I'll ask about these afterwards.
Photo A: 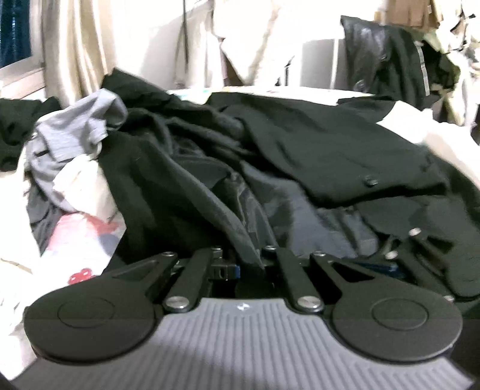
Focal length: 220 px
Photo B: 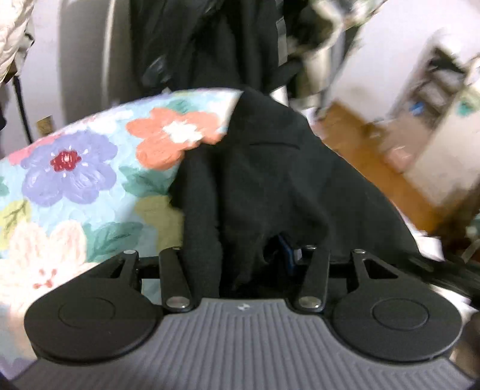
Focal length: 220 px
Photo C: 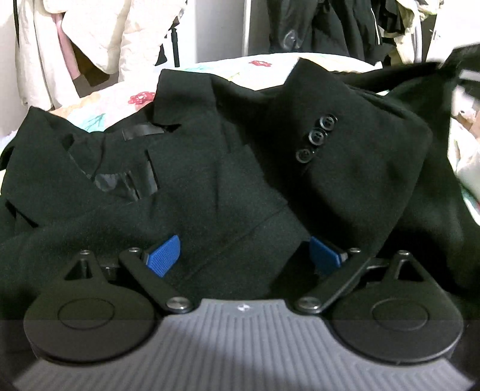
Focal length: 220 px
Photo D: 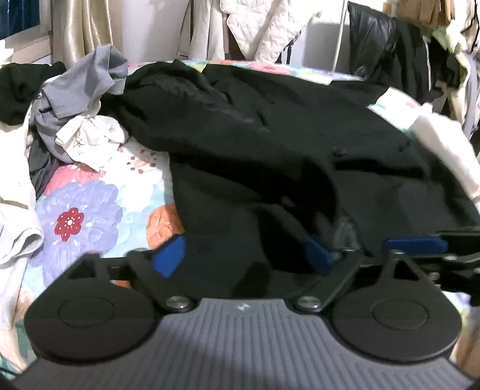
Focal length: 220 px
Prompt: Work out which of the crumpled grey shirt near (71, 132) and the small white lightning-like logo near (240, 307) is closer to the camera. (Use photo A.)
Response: the small white lightning-like logo

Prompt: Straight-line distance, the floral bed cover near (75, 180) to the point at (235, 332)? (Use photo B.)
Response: about 279 mm

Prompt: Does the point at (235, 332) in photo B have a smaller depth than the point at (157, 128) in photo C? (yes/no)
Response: yes

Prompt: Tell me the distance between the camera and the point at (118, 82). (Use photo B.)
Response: about 579 mm

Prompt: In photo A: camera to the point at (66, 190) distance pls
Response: about 236 mm

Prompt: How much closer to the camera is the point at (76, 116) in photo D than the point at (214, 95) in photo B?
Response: 189 mm

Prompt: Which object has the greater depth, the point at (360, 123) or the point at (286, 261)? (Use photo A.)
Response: the point at (360, 123)

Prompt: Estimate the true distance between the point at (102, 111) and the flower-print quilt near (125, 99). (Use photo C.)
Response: about 44 mm

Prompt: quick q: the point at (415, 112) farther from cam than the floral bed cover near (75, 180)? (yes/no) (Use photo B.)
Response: yes

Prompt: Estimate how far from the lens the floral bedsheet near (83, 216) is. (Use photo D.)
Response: about 235 mm

